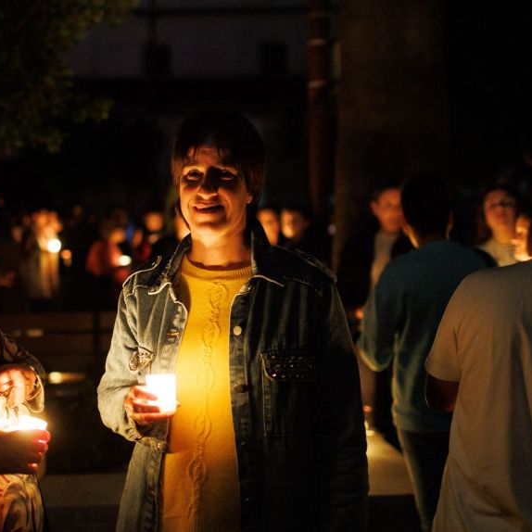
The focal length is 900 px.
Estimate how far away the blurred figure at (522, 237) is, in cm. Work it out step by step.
Edge pixels: (521, 213), (521, 261)
Real size ~ 36.7 cm
Size in pixels = 261 - 213 = 48 px
Distance from the camera = focal length * real size / size in pixels = 900 * 36.7 / 48 = 688.1 cm
